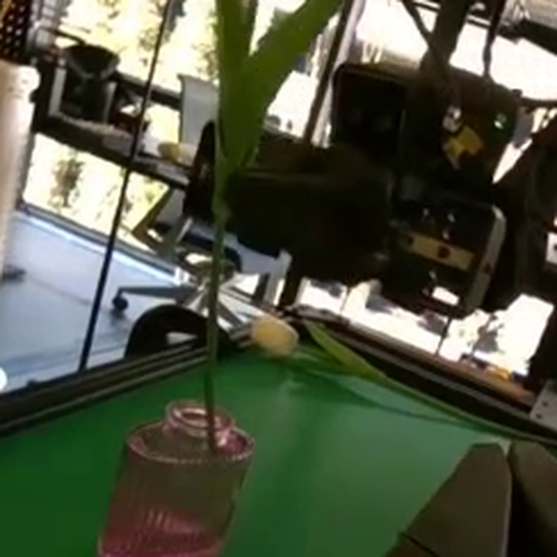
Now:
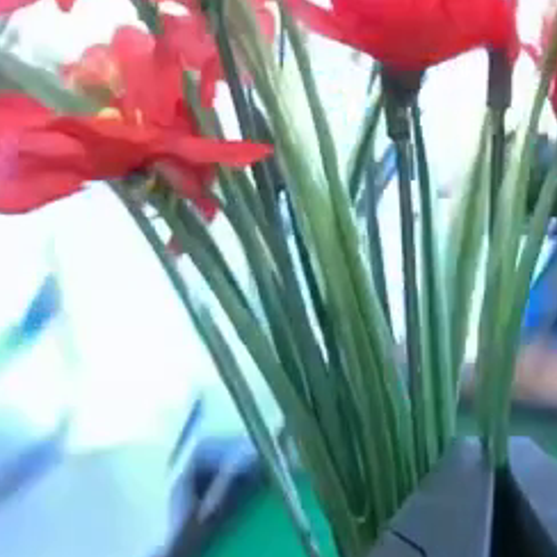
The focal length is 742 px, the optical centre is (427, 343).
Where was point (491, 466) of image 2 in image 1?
on the gripper
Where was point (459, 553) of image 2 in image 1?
on the gripper
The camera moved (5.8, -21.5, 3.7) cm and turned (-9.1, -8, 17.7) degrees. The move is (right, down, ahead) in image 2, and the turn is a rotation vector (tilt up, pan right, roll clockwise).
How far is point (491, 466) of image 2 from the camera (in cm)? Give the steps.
In image 1: it moves with the camera, so can't triangulate
Depth by eye ≈ 9.3 cm
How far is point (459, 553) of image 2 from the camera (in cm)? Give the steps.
In image 1: it moves with the camera, so can't triangulate
Depth by eye ≈ 7.0 cm
